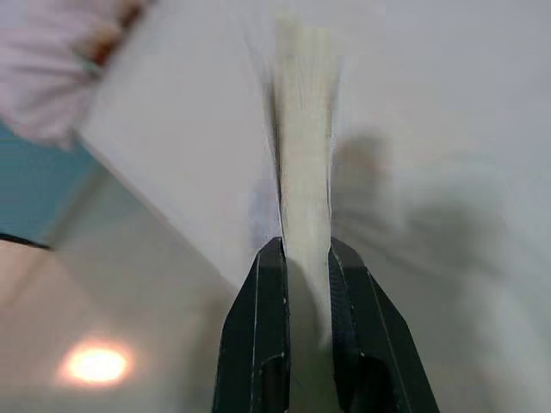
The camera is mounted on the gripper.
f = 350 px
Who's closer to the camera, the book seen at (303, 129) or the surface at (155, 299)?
book seen at (303, 129)
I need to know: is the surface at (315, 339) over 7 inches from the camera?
No.
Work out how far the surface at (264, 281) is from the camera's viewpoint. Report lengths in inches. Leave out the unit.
3.1
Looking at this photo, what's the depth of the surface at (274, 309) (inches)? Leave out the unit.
2.8
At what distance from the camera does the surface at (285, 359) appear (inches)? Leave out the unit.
2.6
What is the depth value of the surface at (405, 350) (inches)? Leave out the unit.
2.6
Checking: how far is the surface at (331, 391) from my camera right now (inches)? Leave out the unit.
3.1
